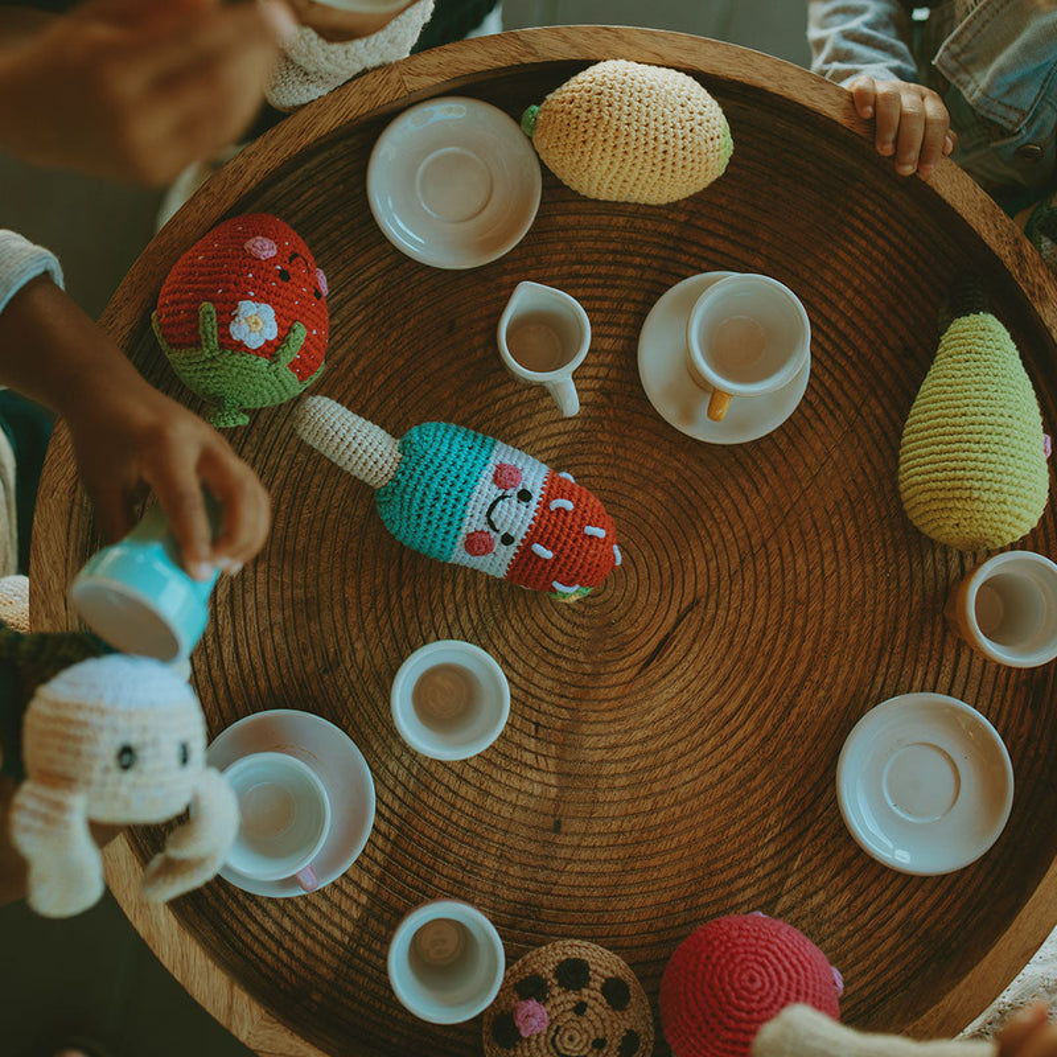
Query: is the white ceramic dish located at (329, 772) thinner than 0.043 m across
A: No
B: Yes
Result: A
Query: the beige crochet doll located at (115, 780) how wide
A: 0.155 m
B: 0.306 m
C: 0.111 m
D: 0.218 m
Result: C
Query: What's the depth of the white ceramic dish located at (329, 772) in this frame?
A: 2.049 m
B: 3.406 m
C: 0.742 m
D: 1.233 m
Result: C
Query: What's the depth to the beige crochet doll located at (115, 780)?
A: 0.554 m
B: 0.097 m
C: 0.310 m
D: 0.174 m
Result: A
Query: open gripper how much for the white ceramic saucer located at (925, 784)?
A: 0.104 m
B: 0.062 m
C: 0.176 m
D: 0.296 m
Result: A
